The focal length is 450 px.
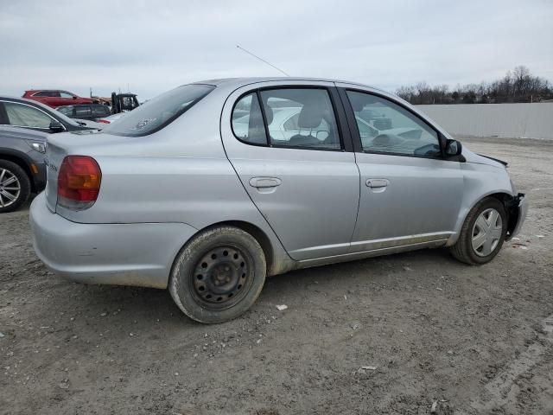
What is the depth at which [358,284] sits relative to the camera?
392 cm

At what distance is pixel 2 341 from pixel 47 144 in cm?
141

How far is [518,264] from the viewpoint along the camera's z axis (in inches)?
179

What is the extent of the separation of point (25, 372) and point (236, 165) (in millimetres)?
1762

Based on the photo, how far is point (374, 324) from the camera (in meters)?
3.23

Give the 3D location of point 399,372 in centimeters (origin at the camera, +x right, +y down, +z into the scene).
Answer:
(74, 99, 268)

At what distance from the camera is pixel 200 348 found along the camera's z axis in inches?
113

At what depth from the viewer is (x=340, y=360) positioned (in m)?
2.78

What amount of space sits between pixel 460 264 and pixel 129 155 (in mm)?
3348

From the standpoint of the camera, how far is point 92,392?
2441 mm

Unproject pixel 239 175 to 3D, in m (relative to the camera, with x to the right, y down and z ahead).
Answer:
(-0.25, -0.22, 2.99)

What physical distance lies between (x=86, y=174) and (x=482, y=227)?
355cm

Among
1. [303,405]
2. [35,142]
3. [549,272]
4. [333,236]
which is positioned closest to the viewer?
[303,405]

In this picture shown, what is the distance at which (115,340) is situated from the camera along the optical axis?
116 inches

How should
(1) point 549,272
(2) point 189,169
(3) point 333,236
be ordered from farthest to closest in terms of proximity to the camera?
(1) point 549,272 > (3) point 333,236 > (2) point 189,169

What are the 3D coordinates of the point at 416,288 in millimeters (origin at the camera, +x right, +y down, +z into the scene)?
(1217, 700, 3871)

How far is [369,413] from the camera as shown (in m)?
2.32

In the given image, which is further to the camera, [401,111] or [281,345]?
[401,111]

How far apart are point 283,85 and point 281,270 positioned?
1407mm

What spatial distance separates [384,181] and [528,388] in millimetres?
1730

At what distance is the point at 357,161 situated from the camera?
3.51 meters

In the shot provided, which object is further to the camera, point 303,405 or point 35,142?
point 35,142

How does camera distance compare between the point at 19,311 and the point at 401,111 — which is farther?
the point at 401,111
